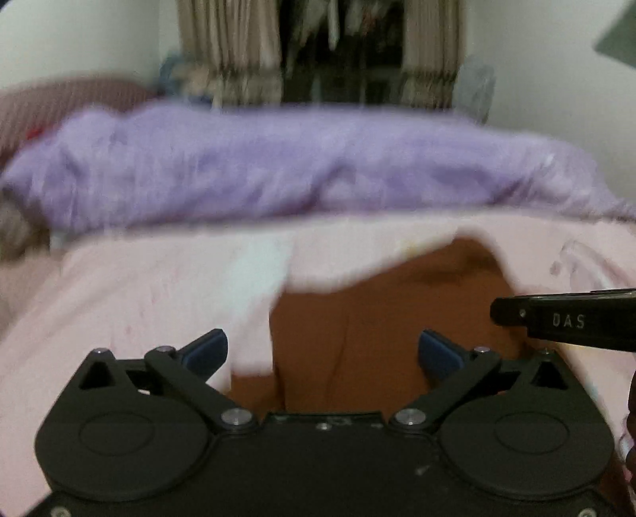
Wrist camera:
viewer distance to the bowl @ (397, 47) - not visible
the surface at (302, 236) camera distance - 45 cm
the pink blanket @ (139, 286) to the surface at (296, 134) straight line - 53 cm
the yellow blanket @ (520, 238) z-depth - no yellow blanket visible
